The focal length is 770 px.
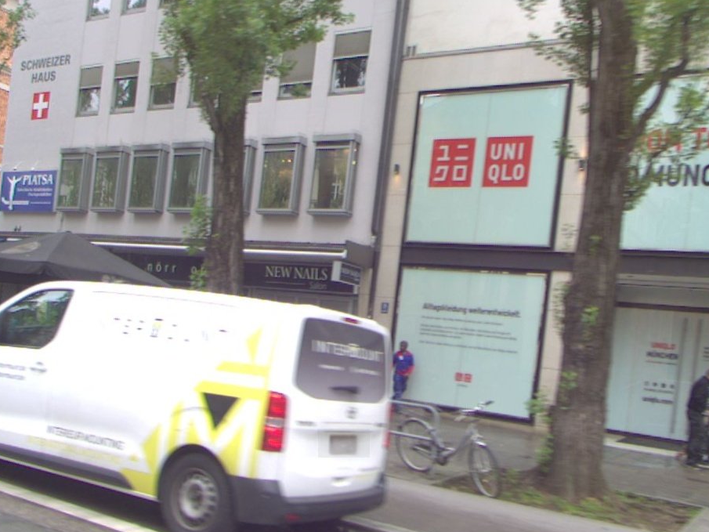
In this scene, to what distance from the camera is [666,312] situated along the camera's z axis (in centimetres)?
1769

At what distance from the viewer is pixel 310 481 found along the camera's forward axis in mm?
5597

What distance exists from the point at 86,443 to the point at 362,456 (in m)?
2.26

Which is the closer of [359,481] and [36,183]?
[359,481]

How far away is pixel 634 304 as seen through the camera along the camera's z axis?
18067 millimetres

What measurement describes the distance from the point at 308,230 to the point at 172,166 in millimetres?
5475

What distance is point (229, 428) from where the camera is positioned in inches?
216

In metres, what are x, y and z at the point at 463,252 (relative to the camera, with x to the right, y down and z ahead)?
(2.56, -0.29, 18.34)

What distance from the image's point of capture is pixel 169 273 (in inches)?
899

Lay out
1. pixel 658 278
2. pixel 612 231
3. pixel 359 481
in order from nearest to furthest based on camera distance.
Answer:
pixel 359 481
pixel 612 231
pixel 658 278

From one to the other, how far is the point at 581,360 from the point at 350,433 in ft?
14.6

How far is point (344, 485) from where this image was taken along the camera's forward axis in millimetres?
6005

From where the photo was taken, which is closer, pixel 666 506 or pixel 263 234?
pixel 666 506

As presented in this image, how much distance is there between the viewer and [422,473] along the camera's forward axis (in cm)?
991

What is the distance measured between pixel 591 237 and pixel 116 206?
18.0 meters

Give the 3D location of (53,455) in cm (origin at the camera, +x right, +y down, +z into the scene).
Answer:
(-254, 153, 638)

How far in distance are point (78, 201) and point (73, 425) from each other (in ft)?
66.0

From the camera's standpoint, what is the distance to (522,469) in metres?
11.2

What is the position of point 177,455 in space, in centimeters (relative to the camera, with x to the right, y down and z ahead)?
(-137, 140, 584)

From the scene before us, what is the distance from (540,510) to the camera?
833 cm

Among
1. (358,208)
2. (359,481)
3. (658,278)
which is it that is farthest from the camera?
(358,208)

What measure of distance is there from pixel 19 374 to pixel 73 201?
68.6 ft

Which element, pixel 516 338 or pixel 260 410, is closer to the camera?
pixel 260 410
